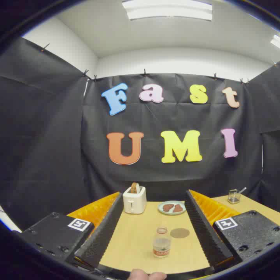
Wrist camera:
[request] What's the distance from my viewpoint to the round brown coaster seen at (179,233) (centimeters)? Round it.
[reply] 42 cm
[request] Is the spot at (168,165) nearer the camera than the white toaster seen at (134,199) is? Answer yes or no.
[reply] no
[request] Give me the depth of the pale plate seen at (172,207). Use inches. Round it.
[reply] 27 in
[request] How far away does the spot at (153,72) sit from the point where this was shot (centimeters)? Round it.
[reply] 127 cm
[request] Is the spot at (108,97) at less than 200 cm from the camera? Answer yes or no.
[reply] yes
